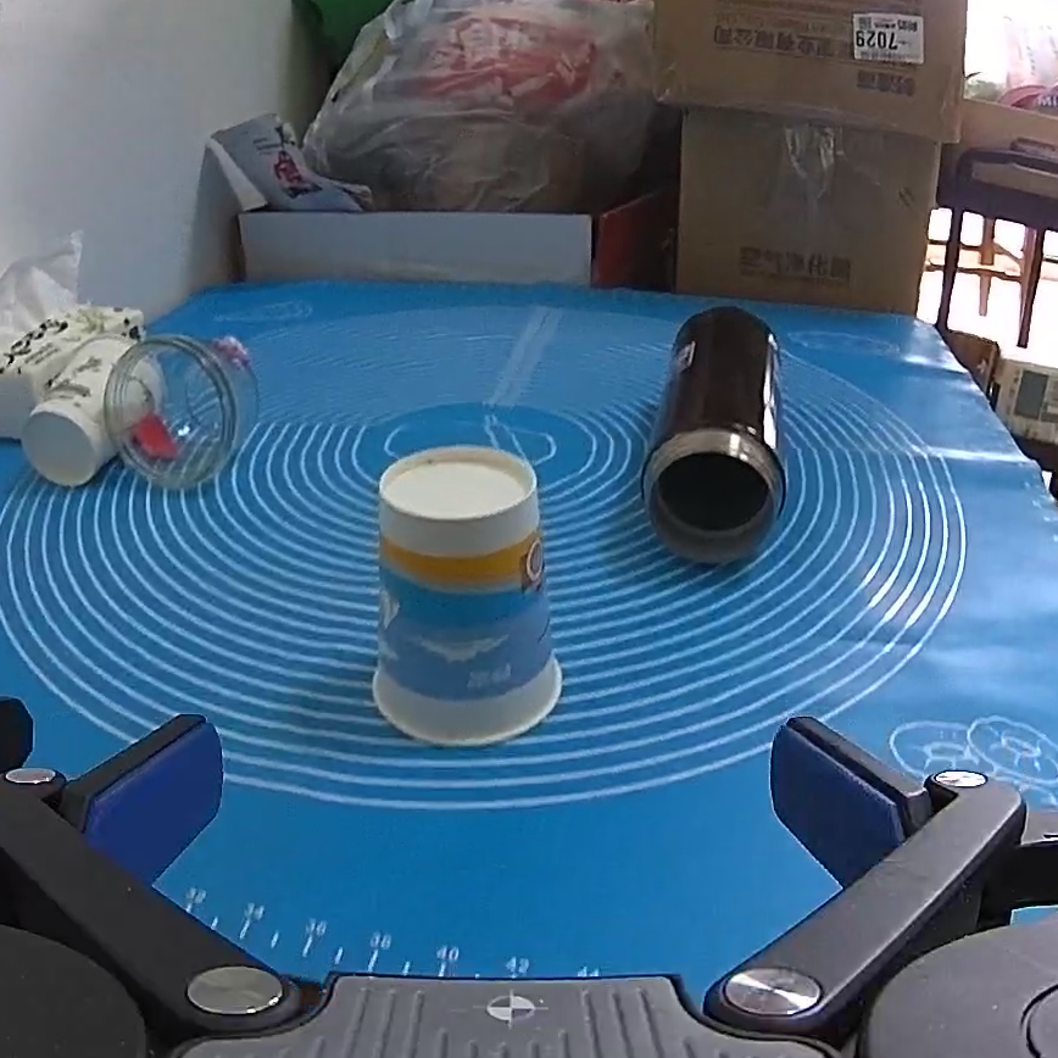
Input: Please give distance of the tissue pack at pixel <28, 368> from the black flask at pixel <717, 441>. Roughly is fine. Say it as you would aloud.
Output: Seventeen inches
Input: the blue-and-white paper cup at pixel <467, 606>, width
Roughly is fine. Say it as you would aloud.
Output: Two inches
Input: How long is the blue-and-white paper cup at pixel <467, 606>? Roughly is fine. Say it as you would aloud.
Output: Four inches
Input: farther from camera: the blue-and-white paper cup at pixel <467, 606> or the white paper cup at pixel <77, 423>?
Output: The white paper cup
Input: Tell me the distance from the camera to the blue mat at pixel <272, 831>. Roughly is fine. Say it as you would aloud.
Output: Eleven inches
